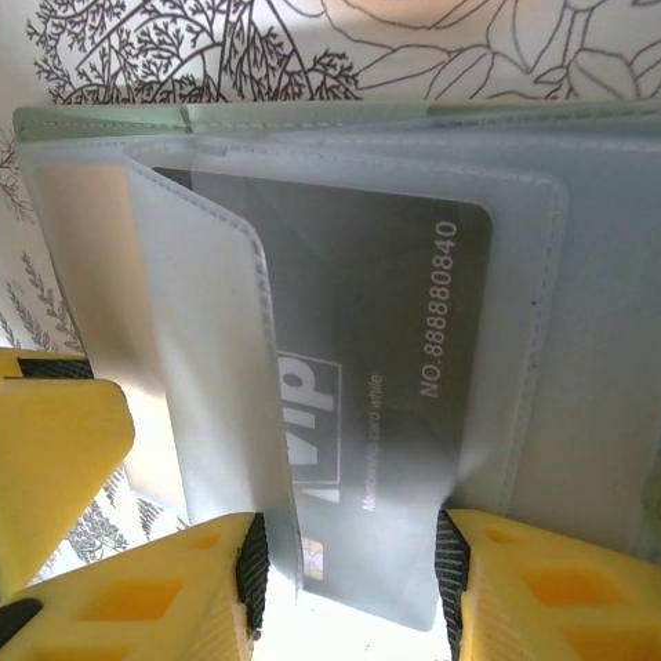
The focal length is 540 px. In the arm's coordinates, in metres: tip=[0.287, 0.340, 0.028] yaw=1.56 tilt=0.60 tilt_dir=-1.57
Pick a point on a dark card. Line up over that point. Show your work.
Dark card: pixel (377, 371)
Going straight down, the gripper lands at: (377, 506)
Error right in the image ≈ 0.000 m
Error up in the image ≈ 0.029 m
Image right, in the arm's axes = (cos(yaw), sin(yaw)) = (cos(1.56), sin(1.56)) = (0.011, 1.000)
Image up, in the arm's axes = (-sin(yaw), cos(yaw)) = (-1.000, 0.011)
Move = error right · image right + error up · image up = 0.000 · (0.011, 1.000) + 0.029 · (-1.000, 0.011) = (-0.029, 0.000) m
New position = tip + move = (0.287, 0.340) + (-0.029, 0.000) = (0.258, 0.340) m
Length of the move = √((-0.029)² + 0.000²) = 0.029 m
Lined up before moving (within 0.02 m)? 0.029 ≥ 0.02, so no
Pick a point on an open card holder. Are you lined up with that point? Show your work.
Open card holder: pixel (618, 316)
Going straight down, the gripper lands at: (377, 506)
Error right in the image ≈ 0.033 m
Error up in the image ≈ 0.045 m
Image right, in the arm's axes = (cos(yaw), sin(yaw)) = (cos(1.56), sin(1.56)) = (0.011, 1.000)
Image up, in the arm's axes = (-sin(yaw), cos(yaw)) = (-1.000, 0.011)
Move = error right · image right + error up · image up = 0.033 · (0.011, 1.000) + 0.045 · (-1.000, 0.011) = (-0.045, 0.033) m
New position = tip + move = (0.287, 0.340) + (-0.045, 0.033) = (0.242, 0.373) m
Length of the move = √((-0.045)² + 0.033²) = 0.056 m
Lined up (within 0.02 m)? 0.056 ≥ 0.02, so no
